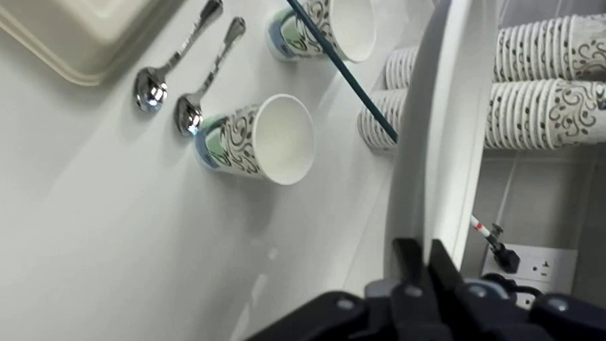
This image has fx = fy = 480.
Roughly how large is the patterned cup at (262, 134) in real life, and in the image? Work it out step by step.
Actual size ≈ 11.6 cm
Endpoints: (204, 123), (313, 145)
Size in pixels = √((313 - 204)² + (145 - 123)²) = 111 px
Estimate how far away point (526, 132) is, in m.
0.608
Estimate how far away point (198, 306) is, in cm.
54.5
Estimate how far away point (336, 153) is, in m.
0.721
